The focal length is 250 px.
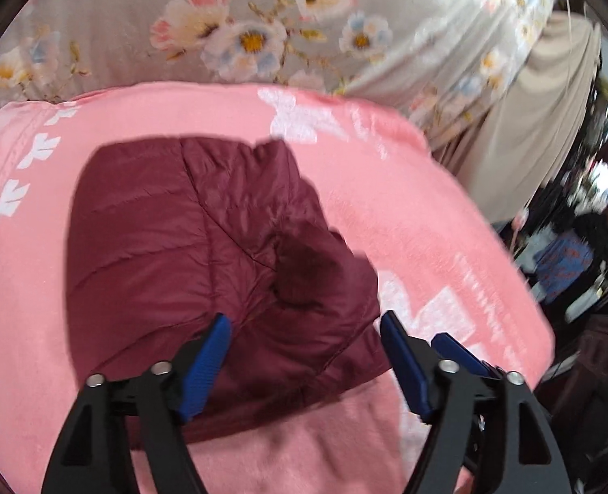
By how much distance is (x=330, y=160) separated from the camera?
0.47m

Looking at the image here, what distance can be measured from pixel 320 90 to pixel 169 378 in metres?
0.81

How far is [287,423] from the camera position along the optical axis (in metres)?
0.17

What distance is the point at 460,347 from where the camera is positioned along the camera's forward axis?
146 millimetres

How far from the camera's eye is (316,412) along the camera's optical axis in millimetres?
183

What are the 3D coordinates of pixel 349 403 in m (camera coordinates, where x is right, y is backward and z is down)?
(0.041, -0.195, 0.143)

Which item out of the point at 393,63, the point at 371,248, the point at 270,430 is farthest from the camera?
the point at 393,63

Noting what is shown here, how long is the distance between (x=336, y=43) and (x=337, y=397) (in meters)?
0.77

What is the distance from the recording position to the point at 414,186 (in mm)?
539

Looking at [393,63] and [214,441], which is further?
[393,63]

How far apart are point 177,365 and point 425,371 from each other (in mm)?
81

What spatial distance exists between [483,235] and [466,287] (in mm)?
272

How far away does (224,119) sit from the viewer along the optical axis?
0.45 meters

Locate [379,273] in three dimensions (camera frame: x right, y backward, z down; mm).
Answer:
(98, -315, 35)

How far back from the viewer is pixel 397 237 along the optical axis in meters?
0.38

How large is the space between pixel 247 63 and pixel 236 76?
5.1 centimetres

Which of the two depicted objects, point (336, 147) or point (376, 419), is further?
point (336, 147)

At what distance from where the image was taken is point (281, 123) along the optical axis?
20.11 inches

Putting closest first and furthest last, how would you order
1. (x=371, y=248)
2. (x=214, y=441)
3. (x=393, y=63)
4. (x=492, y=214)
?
(x=214, y=441) < (x=371, y=248) < (x=393, y=63) < (x=492, y=214)

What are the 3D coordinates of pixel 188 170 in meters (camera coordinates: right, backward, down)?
(-0.103, -0.200, -0.068)

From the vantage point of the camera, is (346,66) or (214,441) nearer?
(214,441)

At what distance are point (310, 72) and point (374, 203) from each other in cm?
47.7

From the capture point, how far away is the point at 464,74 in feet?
1.84
